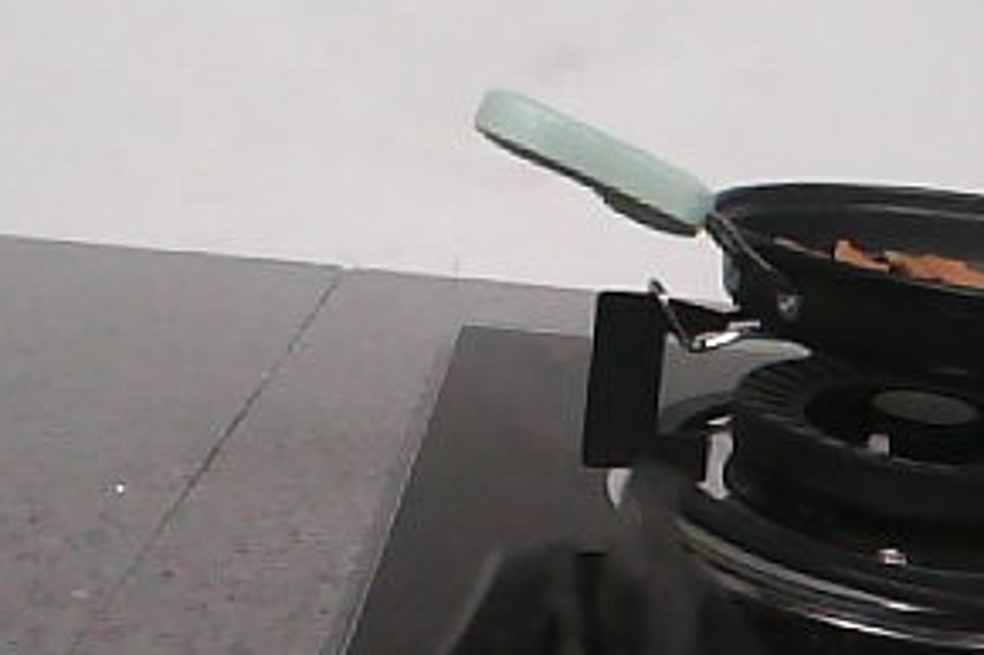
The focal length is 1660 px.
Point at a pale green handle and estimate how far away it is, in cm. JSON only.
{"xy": [592, 157], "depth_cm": 39.8}
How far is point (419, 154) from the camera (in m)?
0.743
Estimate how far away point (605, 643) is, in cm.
12.0
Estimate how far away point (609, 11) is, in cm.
72.6
